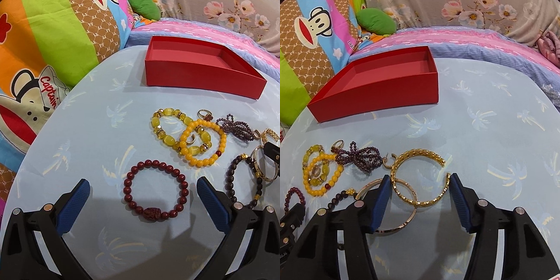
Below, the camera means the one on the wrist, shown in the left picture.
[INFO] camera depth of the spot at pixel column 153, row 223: 10.3 centimetres
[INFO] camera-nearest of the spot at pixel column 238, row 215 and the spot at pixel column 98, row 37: the spot at pixel column 238, row 215
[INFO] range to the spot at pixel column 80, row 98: 21.5 centimetres
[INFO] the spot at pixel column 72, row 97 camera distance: 22.1 centimetres
